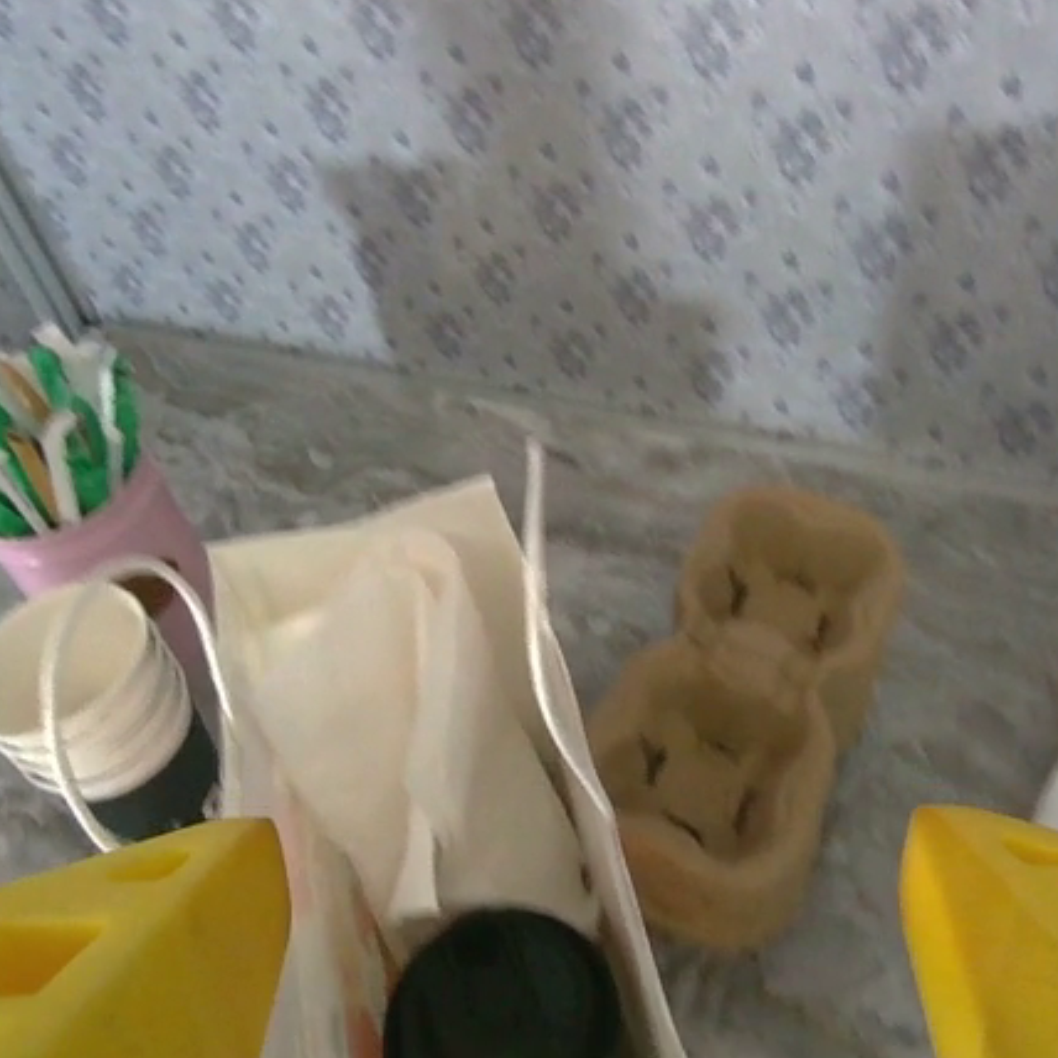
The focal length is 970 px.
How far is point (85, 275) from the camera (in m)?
0.948
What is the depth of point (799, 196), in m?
0.629
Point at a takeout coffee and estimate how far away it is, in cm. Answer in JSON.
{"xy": [507, 1004], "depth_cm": 35.0}
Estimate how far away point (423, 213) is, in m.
0.749
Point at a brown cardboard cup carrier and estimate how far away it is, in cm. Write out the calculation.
Position in the image: (742, 740)
Opposite edges: (654, 932), (805, 490)
Size in pixels = sqrt((805 - 654)**2 + (932 - 490)**2) = 467 px
Actual size ~ 23.4 cm
Depth = focal length * actual size / size in pixels = 970 * 23.4 / 467 = 48.6 cm
